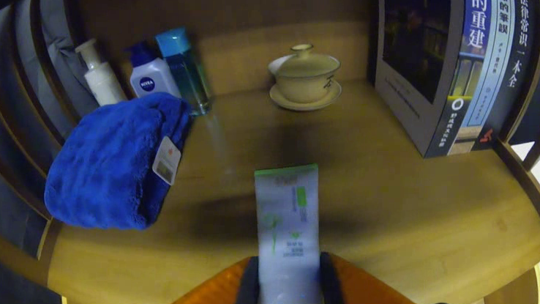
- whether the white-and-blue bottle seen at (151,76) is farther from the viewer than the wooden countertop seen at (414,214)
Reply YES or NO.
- YES.
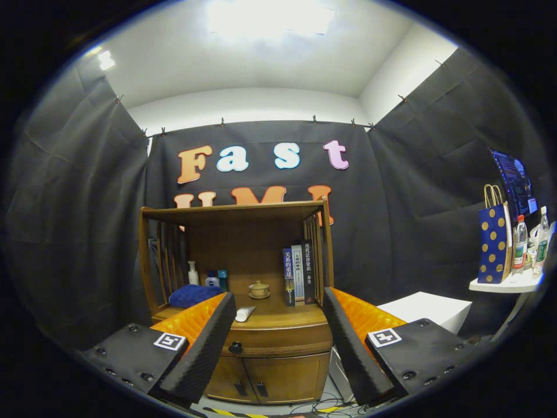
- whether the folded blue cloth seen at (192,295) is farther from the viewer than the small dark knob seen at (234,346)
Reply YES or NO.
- YES.
